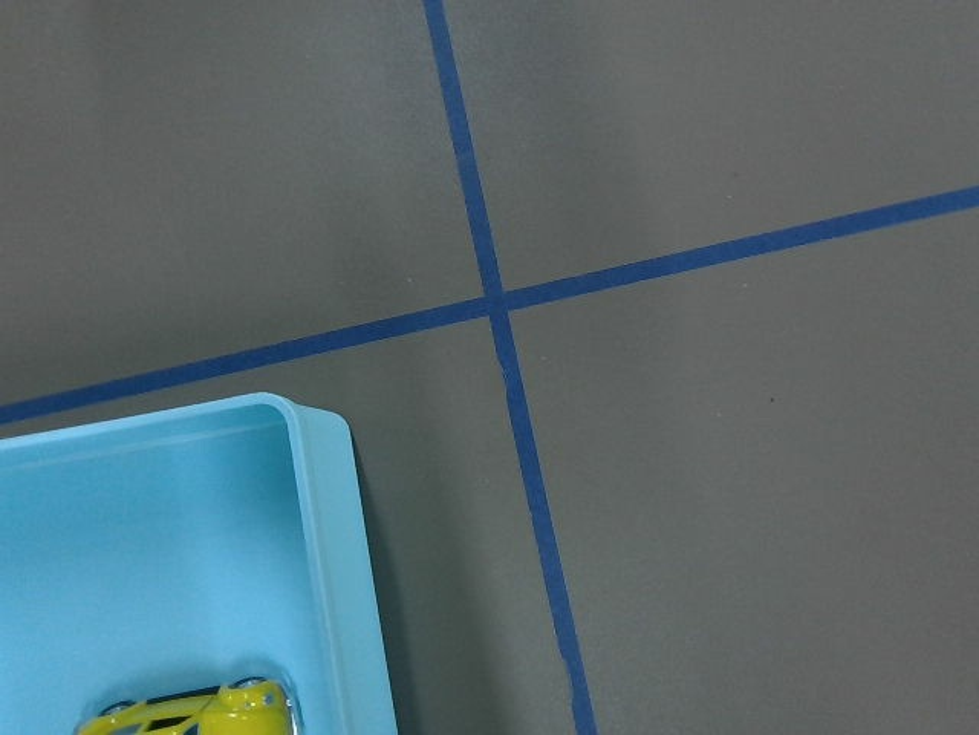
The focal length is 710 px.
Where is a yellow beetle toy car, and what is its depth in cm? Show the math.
Location: (253, 705)
Endpoints: (110, 705), (294, 705)
Size in pixels = 294 - 110 = 184 px
Real size ≈ 9.9 cm
Depth = focal length * real size / size in pixels = 710 * 9.9 / 184 = 38.2 cm
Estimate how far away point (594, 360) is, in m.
0.372
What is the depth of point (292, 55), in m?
0.391
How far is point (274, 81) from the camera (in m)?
0.391
